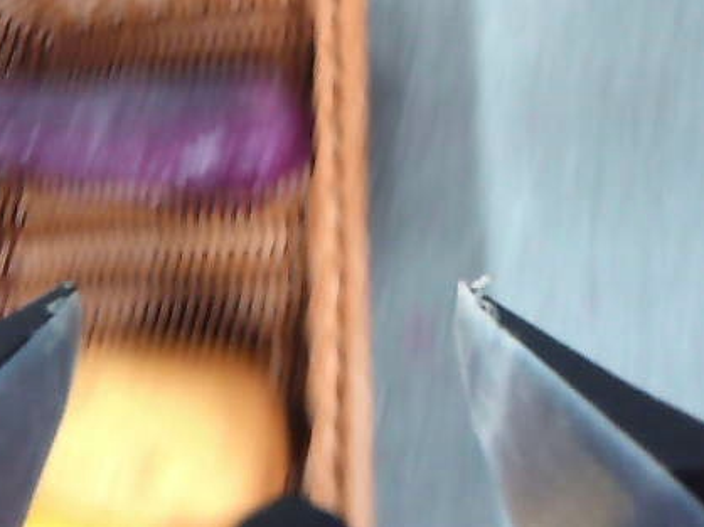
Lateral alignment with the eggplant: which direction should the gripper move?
Left
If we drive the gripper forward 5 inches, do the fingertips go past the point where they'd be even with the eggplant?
Yes
